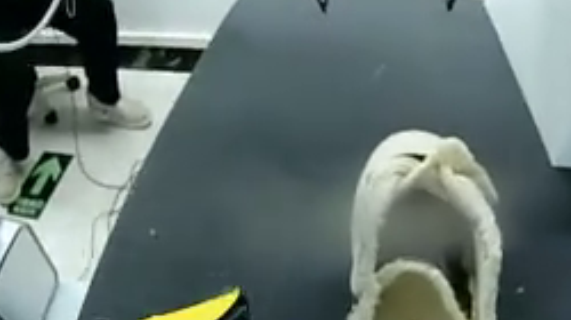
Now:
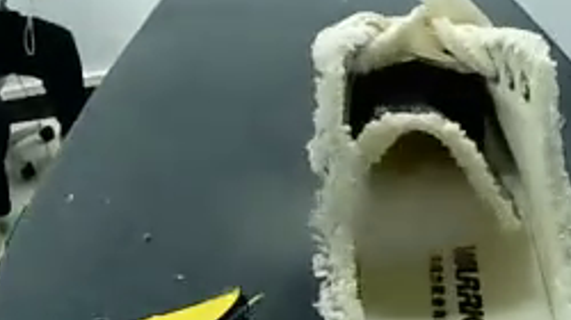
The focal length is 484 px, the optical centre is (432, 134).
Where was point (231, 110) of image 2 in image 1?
[282, 173]
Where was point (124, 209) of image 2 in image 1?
[198, 248]
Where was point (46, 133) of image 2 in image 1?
[73, 83]
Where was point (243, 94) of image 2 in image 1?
[291, 159]
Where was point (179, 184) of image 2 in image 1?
[241, 234]
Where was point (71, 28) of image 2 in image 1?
out of view
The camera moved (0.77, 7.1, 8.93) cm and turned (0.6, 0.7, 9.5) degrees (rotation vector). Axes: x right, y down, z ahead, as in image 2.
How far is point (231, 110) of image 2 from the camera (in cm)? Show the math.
Same point in image 1: (282, 173)
Lens distortion: too large to triangulate
Estimated depth ≈ 28.9 cm
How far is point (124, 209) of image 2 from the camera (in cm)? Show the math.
Same point in image 1: (198, 248)
Lens distortion: too large to triangulate
Estimated depth ≈ 21.3 cm
